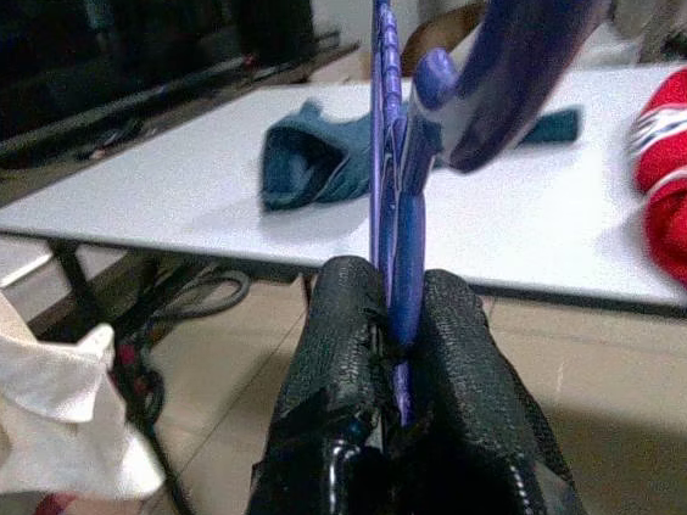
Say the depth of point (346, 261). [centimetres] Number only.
8.5
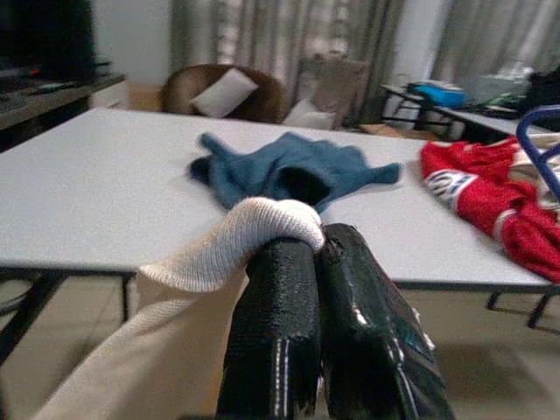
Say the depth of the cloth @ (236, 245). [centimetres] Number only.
8.1
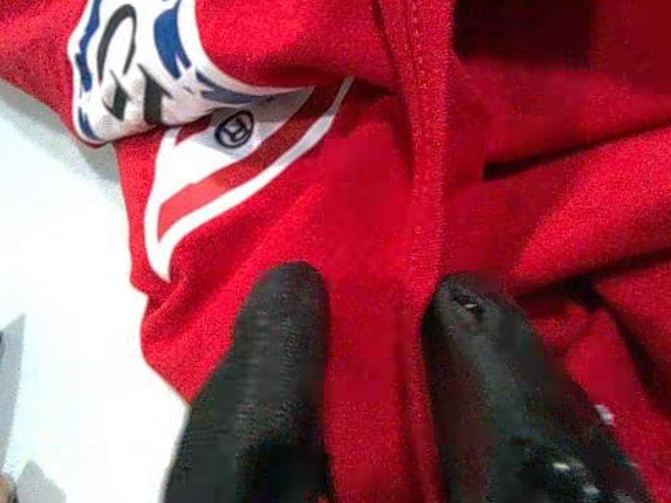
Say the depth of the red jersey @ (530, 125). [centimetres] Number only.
10.9
